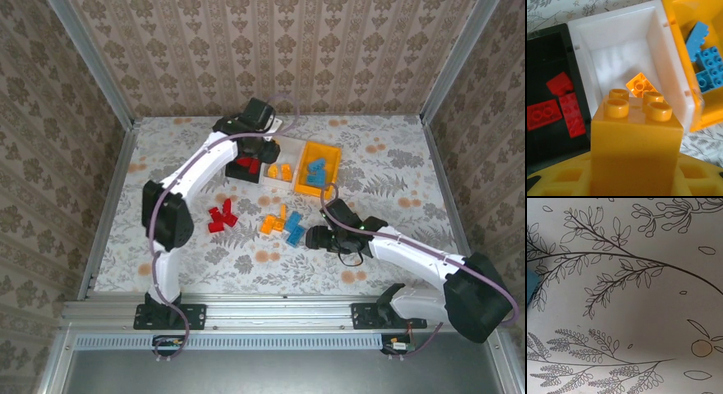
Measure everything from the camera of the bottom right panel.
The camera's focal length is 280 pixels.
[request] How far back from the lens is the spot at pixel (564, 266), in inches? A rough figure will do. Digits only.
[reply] 5
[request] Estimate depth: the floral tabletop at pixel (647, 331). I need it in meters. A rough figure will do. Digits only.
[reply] 0.13
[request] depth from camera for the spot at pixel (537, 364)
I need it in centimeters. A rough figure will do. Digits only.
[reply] 14
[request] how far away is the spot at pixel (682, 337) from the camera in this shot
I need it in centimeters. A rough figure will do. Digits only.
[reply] 12
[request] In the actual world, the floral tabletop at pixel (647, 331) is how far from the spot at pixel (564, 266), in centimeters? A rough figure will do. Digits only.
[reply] 5
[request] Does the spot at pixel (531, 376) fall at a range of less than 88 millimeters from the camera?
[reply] No.
